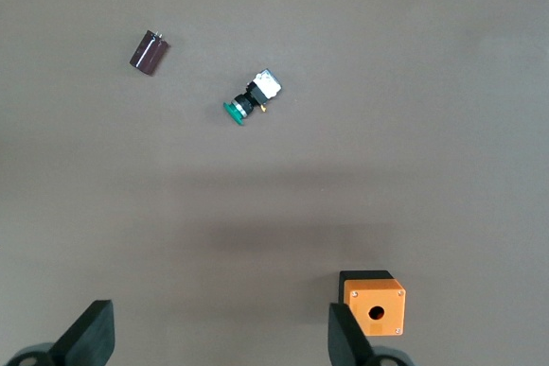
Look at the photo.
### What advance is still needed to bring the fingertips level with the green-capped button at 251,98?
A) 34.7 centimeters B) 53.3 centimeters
A

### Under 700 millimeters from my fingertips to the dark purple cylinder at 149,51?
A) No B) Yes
B

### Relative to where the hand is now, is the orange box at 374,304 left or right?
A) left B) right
B

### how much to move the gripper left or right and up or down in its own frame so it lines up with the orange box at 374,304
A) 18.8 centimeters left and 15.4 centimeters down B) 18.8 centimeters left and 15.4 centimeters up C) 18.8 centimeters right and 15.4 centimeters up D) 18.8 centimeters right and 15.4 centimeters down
D

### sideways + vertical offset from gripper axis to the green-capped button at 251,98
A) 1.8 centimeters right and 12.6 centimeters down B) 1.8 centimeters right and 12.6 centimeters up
B

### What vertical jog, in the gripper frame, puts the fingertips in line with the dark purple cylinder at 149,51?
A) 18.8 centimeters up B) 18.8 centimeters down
A

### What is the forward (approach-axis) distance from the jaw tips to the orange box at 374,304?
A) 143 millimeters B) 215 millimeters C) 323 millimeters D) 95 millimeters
C

